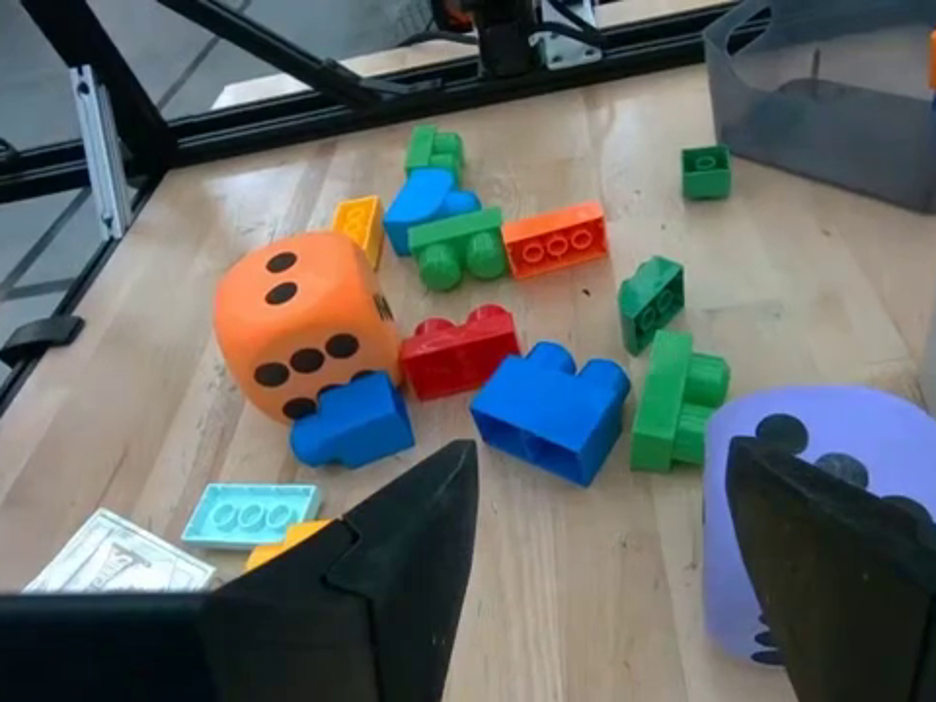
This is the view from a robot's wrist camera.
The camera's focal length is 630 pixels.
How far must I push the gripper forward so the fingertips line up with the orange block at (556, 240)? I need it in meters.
Roughly 0.309 m
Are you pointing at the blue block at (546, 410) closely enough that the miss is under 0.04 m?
No
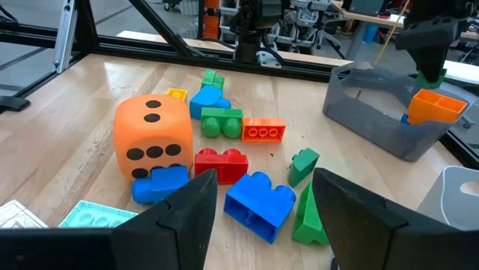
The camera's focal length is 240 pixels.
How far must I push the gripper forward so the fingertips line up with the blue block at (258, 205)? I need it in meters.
Roughly 0.110 m
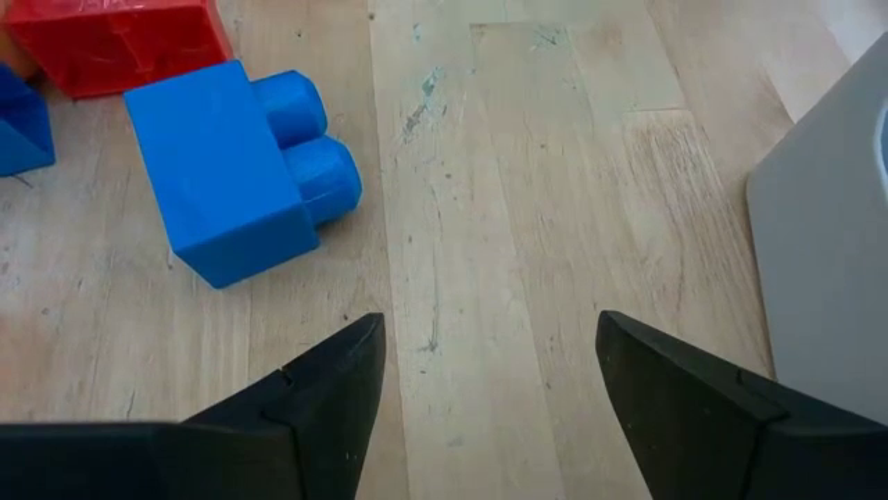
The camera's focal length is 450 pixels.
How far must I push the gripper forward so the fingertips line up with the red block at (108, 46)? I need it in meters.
Roughly 0.083 m
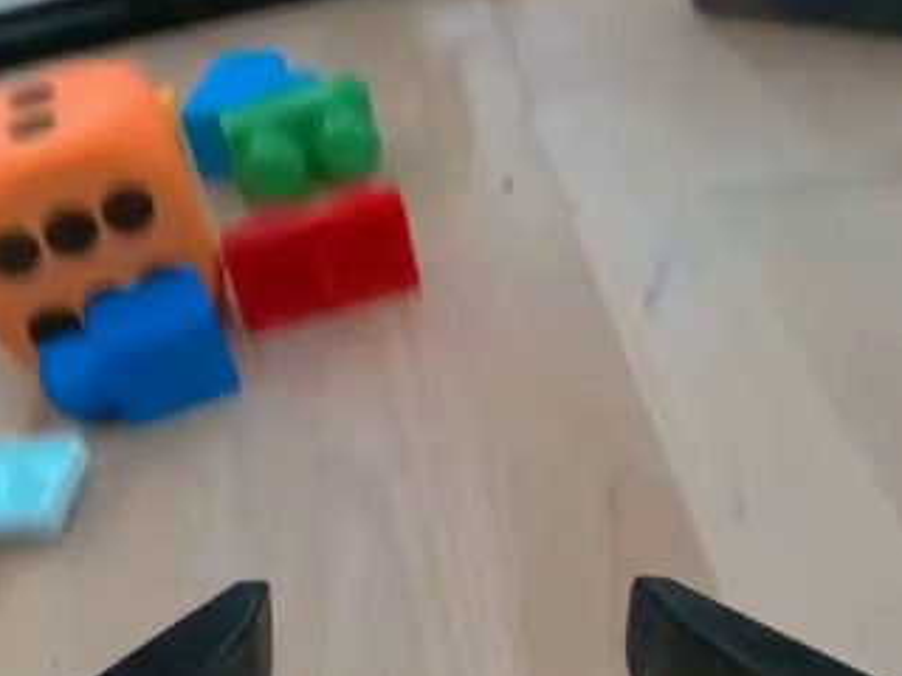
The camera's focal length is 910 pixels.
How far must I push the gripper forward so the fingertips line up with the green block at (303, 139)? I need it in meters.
Roughly 0.305 m
